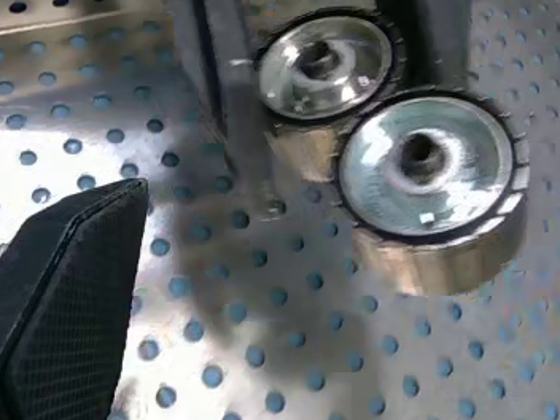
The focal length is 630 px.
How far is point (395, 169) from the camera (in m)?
0.120
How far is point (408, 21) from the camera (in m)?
0.151
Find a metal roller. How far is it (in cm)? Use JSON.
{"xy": [433, 174], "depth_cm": 11.7}
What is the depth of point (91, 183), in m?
0.196
